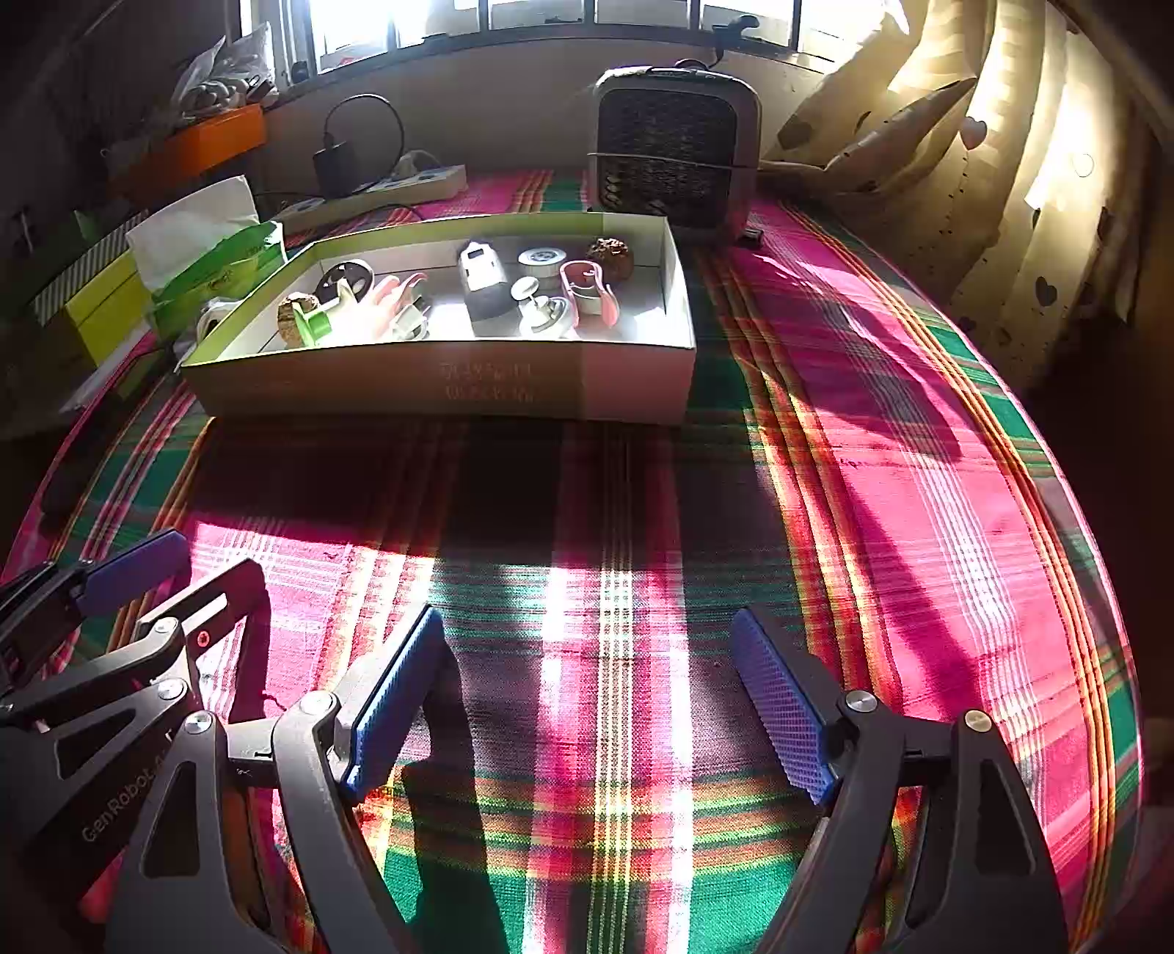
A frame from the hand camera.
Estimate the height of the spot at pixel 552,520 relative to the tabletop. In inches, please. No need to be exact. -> 0
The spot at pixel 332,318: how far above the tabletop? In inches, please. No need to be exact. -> 1
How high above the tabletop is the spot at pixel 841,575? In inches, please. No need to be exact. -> 0
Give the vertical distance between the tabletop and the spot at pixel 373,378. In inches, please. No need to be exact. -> 1
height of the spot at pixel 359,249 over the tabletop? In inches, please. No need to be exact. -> 1
